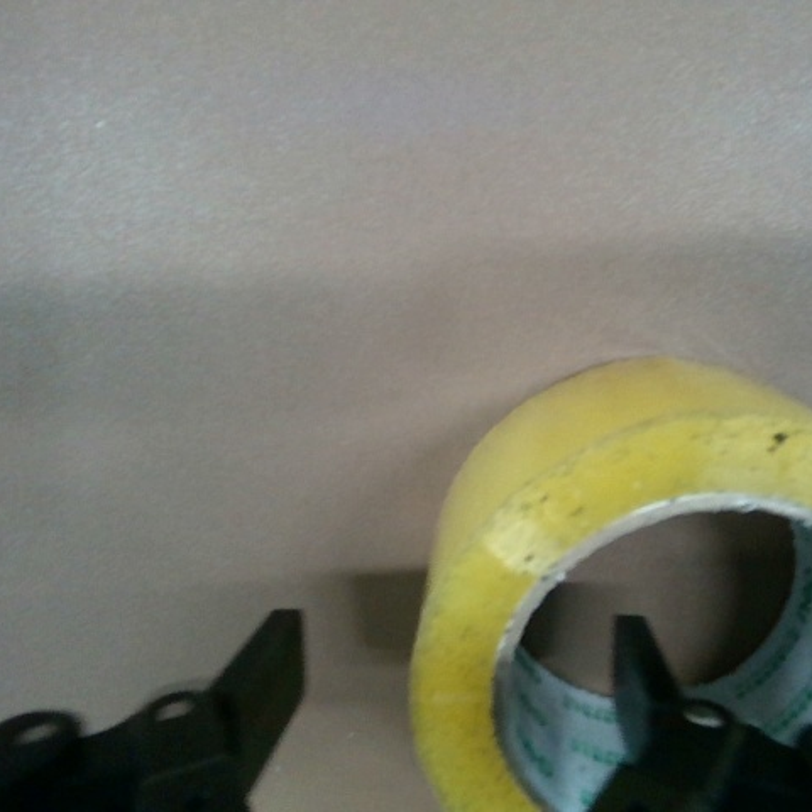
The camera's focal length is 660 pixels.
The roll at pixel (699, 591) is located 63mm from the end effector's fingertips.
